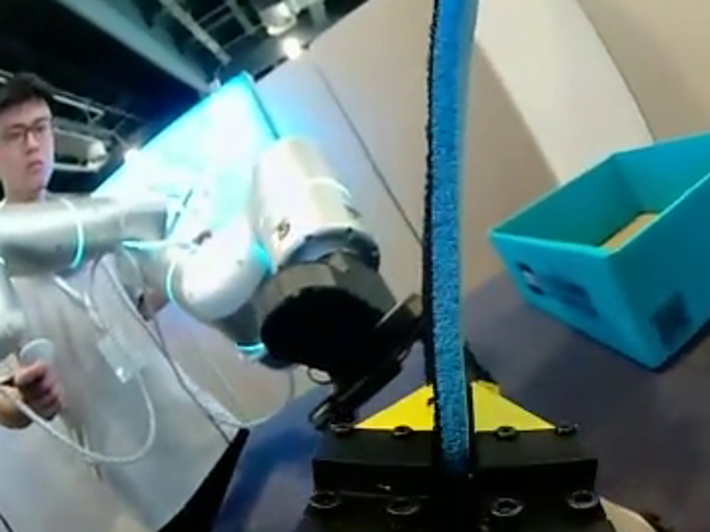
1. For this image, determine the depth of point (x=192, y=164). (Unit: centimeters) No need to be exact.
172 cm
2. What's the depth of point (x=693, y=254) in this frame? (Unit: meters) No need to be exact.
0.31 m
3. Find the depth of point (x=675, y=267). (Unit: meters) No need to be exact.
0.31 m
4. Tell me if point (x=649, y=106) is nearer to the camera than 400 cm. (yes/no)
Yes
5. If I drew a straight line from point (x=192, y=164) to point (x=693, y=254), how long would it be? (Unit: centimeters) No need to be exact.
181 cm
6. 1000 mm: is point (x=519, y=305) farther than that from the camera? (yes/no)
No
